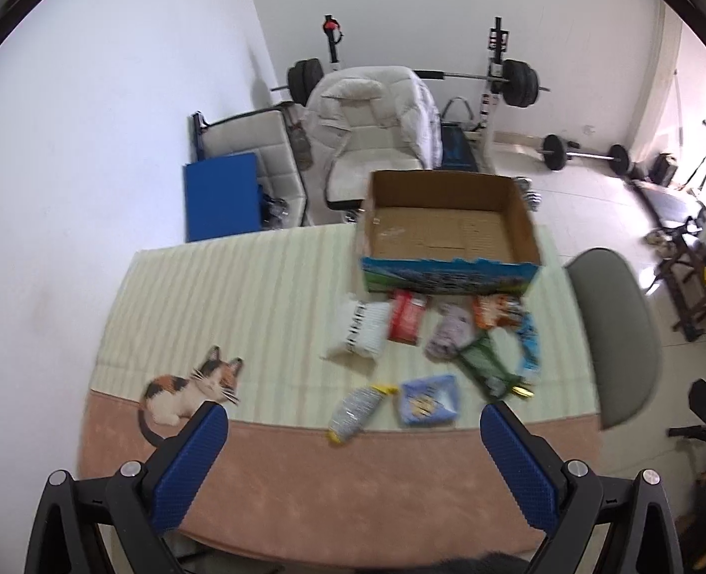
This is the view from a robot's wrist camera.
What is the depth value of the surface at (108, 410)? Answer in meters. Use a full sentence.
The surface at (108, 410) sits 0.533 m from the camera.
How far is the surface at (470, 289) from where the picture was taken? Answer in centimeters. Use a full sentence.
The z-distance from the camera to the surface at (470, 289) is 56.2 cm.
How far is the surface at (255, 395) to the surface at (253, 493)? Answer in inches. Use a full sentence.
distance from the surface at (255, 395) to the surface at (253, 493) is roughly 7.3 in
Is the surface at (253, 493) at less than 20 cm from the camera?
no
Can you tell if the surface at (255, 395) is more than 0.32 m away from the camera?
yes
